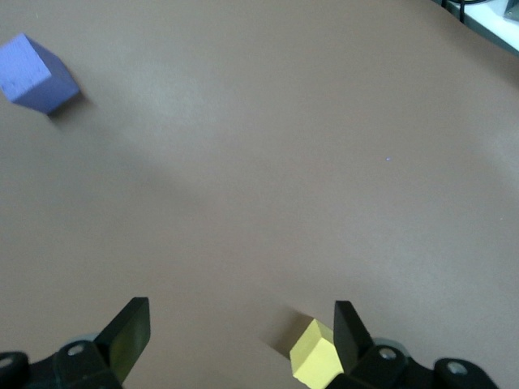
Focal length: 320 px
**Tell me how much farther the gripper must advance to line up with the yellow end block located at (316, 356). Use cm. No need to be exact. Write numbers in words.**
nineteen centimetres

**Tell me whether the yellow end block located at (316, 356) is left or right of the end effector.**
right

